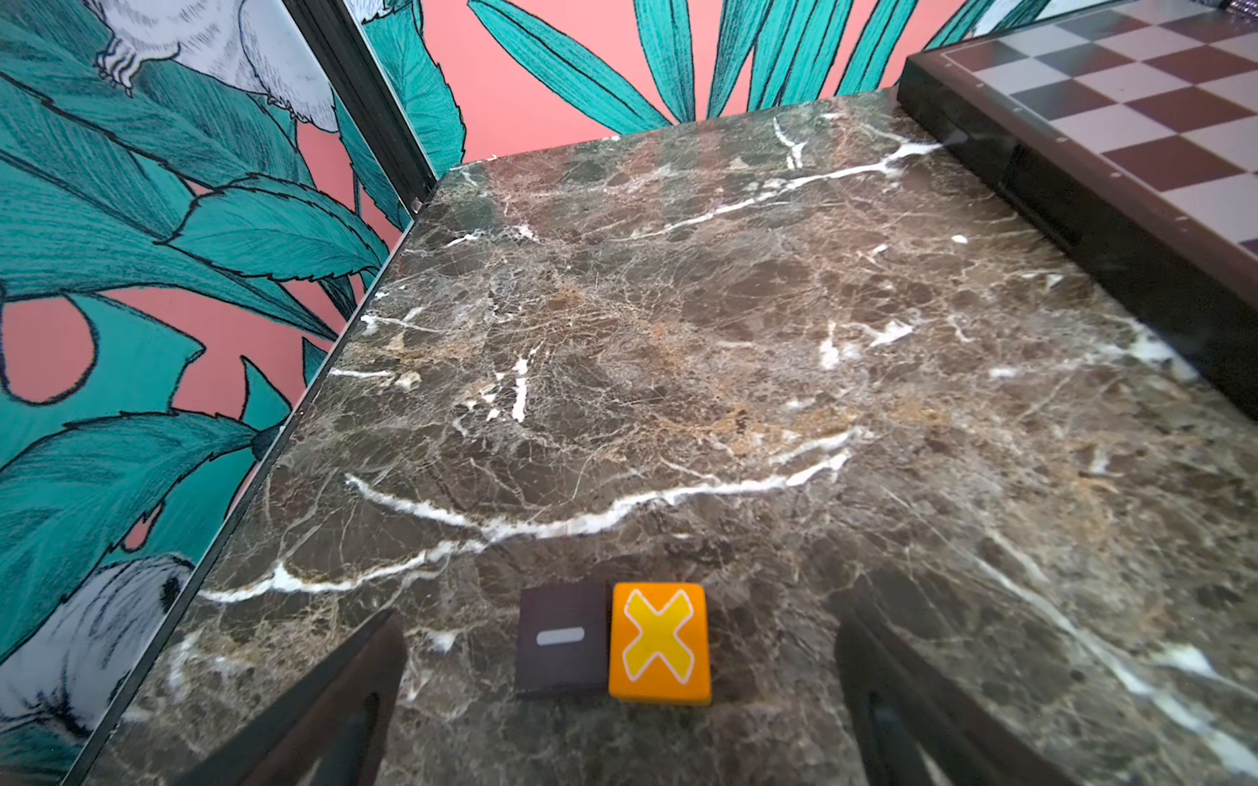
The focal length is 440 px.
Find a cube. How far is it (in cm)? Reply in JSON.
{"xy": [657, 669], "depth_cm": 12.5}
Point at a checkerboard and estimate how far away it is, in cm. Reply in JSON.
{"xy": [1137, 77], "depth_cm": 21.8}
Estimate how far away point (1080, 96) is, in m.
0.220
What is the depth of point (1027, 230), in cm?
21.6
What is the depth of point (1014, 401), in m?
0.168
